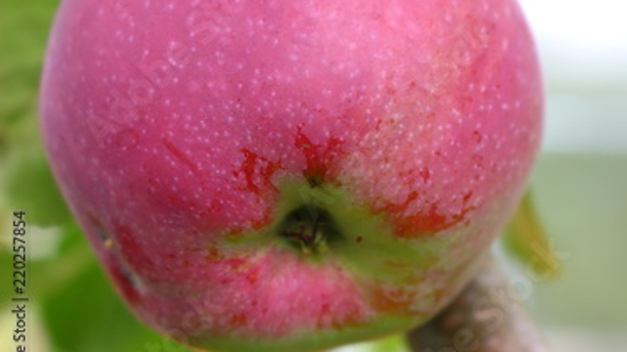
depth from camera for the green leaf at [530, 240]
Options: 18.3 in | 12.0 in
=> 12.0 in
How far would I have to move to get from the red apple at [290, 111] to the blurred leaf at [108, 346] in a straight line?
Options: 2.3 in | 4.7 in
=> 4.7 in
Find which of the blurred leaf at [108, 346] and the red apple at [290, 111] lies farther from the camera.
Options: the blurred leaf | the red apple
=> the blurred leaf
